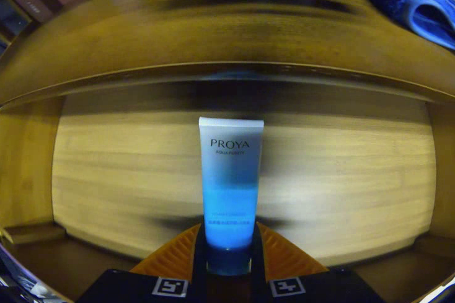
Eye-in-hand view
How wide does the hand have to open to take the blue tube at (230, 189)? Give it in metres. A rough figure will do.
0.03
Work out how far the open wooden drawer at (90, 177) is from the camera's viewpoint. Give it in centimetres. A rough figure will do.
19
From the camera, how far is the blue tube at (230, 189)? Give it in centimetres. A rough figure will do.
11
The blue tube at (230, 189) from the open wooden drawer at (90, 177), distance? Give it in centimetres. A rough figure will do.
17
